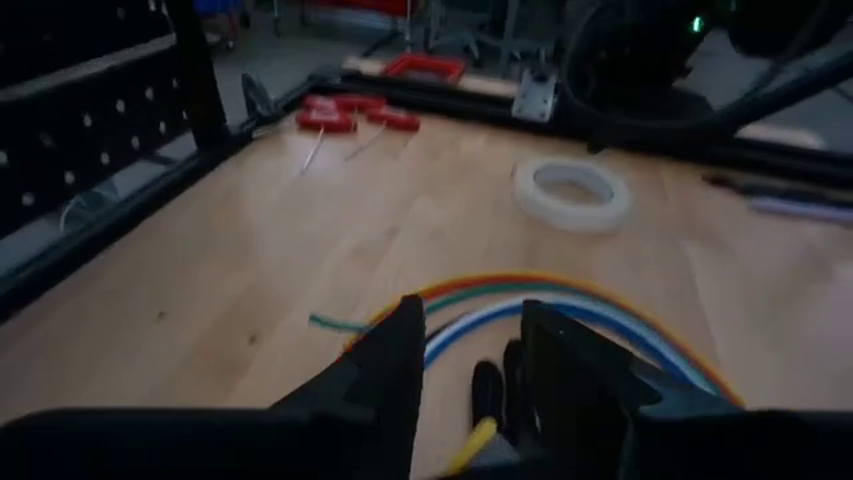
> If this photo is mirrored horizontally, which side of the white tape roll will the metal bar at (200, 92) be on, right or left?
Right.
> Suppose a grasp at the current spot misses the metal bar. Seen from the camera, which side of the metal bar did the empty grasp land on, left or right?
Right.
